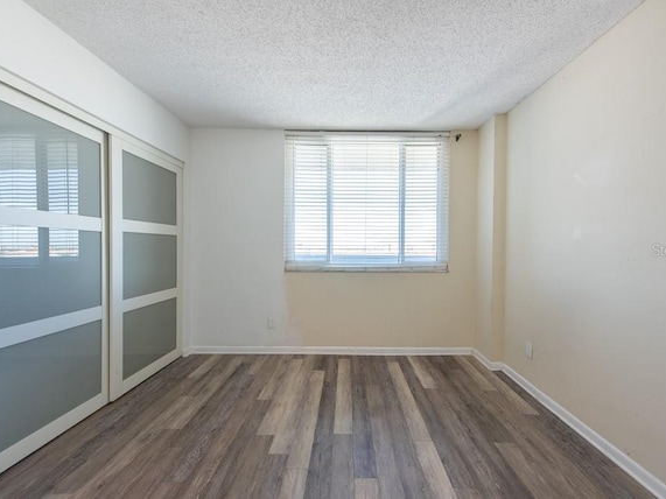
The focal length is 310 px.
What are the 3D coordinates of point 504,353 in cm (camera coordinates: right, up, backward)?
(166, -101, -287)

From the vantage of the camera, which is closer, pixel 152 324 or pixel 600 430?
pixel 600 430

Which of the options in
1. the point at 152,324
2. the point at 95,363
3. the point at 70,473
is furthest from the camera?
the point at 152,324

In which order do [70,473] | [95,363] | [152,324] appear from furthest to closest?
[152,324] → [95,363] → [70,473]

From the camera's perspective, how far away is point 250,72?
90.1 inches

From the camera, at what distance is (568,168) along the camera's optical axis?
6.78ft

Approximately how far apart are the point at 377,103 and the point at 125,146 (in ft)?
6.92

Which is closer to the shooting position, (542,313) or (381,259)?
(542,313)

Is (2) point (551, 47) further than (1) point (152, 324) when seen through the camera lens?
No

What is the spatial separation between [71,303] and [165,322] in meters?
1.08

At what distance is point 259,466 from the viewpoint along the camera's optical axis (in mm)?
1691

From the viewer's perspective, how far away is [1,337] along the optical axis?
1.68 metres

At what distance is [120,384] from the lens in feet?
8.19

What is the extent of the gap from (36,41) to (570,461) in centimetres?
381

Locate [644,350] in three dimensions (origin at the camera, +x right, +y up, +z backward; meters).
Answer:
(1.60, -0.52, -1.49)

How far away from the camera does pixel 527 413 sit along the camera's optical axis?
215cm

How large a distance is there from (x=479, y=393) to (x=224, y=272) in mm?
2756

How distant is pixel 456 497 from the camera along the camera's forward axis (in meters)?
1.45

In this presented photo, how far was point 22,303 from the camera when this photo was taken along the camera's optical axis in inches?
70.4

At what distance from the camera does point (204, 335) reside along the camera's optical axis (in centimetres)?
346

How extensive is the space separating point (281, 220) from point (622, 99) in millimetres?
2852

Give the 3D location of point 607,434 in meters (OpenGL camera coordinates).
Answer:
(1.60, -1.08, -1.70)

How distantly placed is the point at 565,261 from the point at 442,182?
5.10 feet
